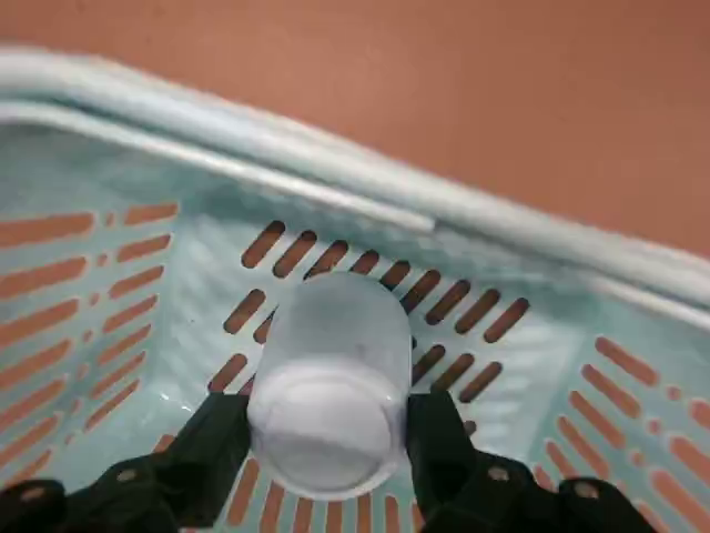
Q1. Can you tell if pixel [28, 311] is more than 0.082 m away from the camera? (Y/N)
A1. Y

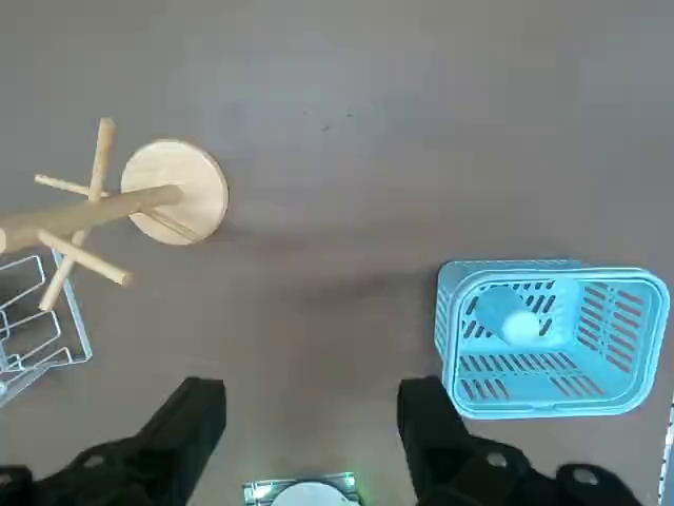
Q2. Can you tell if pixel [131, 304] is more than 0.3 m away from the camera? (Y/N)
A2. Y

